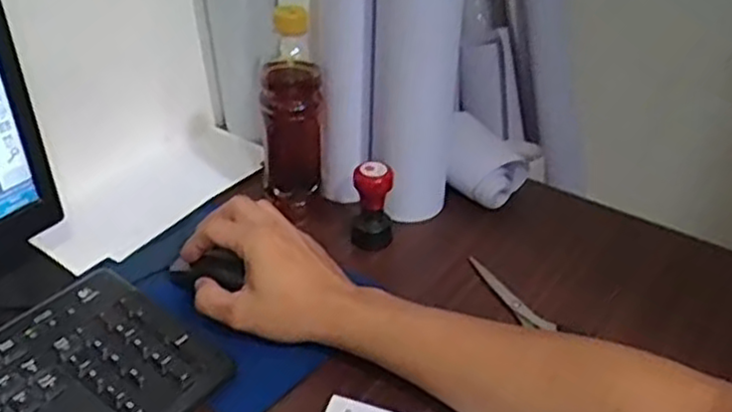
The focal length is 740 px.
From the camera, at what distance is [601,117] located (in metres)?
0.95

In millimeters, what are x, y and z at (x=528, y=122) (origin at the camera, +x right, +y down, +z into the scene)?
(206, -105, 941)

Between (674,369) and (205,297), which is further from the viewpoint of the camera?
(205,297)

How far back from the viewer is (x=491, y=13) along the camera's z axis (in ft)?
3.23

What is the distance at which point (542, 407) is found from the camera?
464 mm

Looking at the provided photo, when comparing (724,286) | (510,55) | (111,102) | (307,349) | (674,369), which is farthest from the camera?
(510,55)

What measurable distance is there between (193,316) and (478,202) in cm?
30.1

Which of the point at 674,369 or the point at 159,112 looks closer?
the point at 674,369

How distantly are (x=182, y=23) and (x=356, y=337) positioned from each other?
409 millimetres

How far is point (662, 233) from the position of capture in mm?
668

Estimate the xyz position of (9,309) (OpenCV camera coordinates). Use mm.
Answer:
(-277, 81, 578)

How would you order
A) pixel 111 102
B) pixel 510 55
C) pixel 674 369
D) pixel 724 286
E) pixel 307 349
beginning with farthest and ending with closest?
pixel 510 55, pixel 111 102, pixel 724 286, pixel 307 349, pixel 674 369

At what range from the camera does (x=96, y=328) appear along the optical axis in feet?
1.75

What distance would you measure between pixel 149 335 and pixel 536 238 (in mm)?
371

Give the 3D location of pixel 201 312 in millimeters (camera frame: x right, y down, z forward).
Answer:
(-124, 80, 559)

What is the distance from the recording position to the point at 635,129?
2.988 feet

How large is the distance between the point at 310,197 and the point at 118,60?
0.807 feet

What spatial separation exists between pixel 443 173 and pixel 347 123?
104 millimetres

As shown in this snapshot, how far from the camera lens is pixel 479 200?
0.72m

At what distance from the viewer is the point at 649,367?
0.45 metres

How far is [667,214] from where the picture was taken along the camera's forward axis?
3.759 ft

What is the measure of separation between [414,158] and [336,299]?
0.21m

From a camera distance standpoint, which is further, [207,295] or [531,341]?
[207,295]
